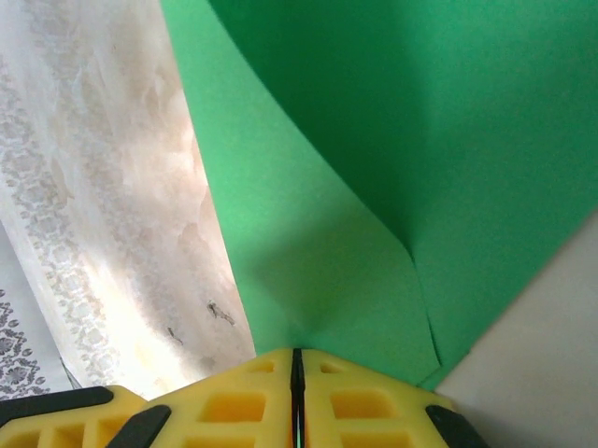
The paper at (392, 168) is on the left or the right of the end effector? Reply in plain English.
Horizontally, the paper at (392, 168) is offset from the gripper to the right.
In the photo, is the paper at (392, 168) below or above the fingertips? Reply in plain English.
The paper at (392, 168) appears above the fingertips in the photo.
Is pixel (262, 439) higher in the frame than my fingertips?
No.
